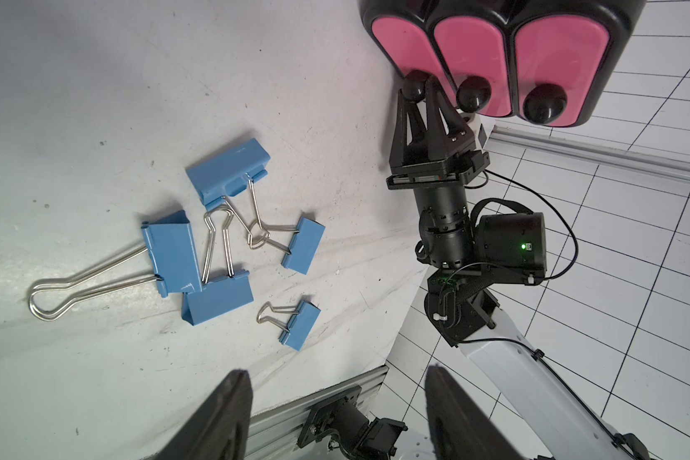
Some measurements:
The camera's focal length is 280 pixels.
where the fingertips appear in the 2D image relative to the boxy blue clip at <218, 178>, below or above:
below
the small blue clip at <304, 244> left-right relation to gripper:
left
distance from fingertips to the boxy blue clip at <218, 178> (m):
0.14
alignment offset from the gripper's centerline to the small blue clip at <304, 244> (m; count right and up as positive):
(-0.02, -0.06)
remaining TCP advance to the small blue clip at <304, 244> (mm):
181
